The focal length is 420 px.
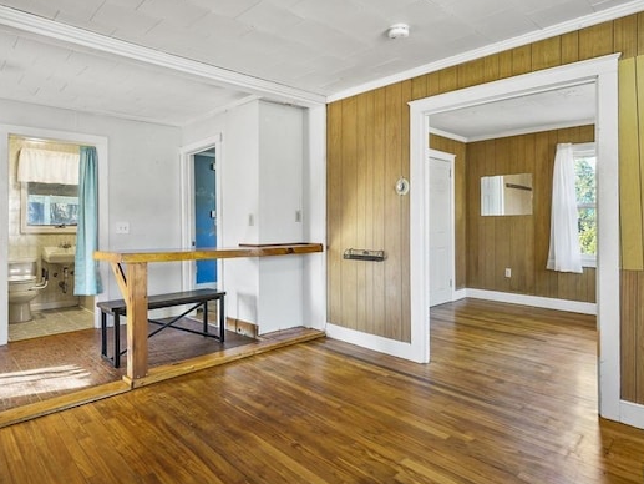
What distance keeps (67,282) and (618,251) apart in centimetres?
644

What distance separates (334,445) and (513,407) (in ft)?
4.08

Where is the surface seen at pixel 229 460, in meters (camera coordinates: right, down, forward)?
(-0.46, 1.10, 2.14)

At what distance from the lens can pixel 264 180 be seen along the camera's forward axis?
4180 mm

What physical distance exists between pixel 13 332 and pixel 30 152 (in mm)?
2388

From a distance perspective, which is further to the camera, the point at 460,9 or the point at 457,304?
the point at 457,304

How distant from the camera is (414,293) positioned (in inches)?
141

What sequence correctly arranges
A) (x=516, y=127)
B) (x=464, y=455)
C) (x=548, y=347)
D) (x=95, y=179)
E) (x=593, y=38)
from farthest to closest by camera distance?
1. (x=516, y=127)
2. (x=95, y=179)
3. (x=548, y=347)
4. (x=593, y=38)
5. (x=464, y=455)

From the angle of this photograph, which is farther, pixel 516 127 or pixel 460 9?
pixel 516 127

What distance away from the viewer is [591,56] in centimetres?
256

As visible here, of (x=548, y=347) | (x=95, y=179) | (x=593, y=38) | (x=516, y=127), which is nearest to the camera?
(x=593, y=38)

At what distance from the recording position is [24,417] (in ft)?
8.55

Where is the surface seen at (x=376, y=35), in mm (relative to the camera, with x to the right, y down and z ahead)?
(373, -1394, 2847)

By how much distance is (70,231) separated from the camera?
604cm

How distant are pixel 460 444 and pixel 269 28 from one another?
108 inches

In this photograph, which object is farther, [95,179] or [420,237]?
[95,179]

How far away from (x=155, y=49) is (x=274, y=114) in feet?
4.62

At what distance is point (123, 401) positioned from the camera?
2.88 m

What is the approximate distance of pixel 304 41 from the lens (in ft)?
9.70

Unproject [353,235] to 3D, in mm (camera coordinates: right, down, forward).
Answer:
(307, -67, 4110)

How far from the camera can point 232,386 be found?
3114 millimetres

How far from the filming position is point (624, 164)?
7.95ft

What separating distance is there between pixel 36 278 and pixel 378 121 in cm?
492
